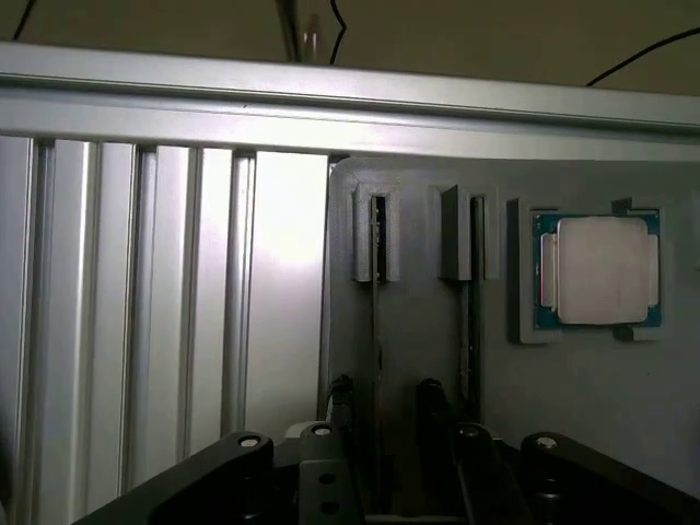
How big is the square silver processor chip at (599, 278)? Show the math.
Real size ≈ 4.2 cm
Opposite edges: (599, 217), (599, 324)
Size in the image = 324 − 217 = 107 px
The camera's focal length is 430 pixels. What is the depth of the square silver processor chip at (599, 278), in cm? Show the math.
Distance from the camera = focal length × real size / size in the image = 430 × 4.2 / 107 = 16.9 cm
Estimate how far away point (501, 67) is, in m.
1.070
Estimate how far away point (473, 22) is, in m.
1.064
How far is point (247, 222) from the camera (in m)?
0.181
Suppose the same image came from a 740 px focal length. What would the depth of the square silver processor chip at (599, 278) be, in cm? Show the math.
Distance from the camera = focal length × real size / size in the image = 740 × 4.2 / 107 = 29.0 cm
